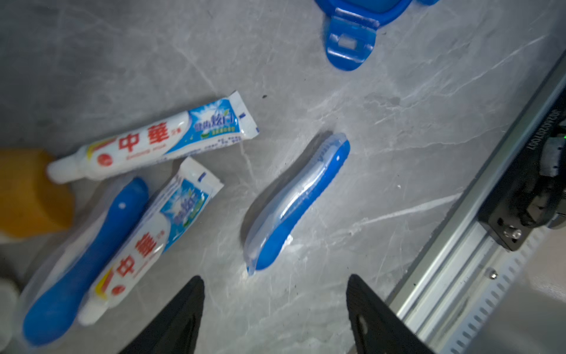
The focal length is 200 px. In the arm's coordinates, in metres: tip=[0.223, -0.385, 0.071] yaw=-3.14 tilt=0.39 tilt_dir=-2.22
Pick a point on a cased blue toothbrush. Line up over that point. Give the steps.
Cased blue toothbrush: at (299, 202)
Going straight down, the gripper lands at: (263, 246)
Error right in the image ~ 0.025 m
Error up in the image ~ 0.026 m
Image right, in the arm's axes = (cos(yaw), sin(yaw)) = (cos(-3.14), sin(-3.14)) = (-1.000, -0.002)
Image up, in the arm's axes = (-sin(yaw), cos(yaw)) = (0.002, -1.000)
Move = error right * image right + error up * image up = 0.025 * (-1.000, -0.002) + 0.026 * (0.002, -1.000) = (-0.025, -0.026) m
New position = tip + move = (0.223, -0.385) + (-0.025, -0.026) = (0.198, -0.411) m
Length of the move = sqrt((-0.025)**2 + (-0.026)**2) = 0.036 m
Already lined up (within 0.02 m)? 0.036 >= 0.02, so no
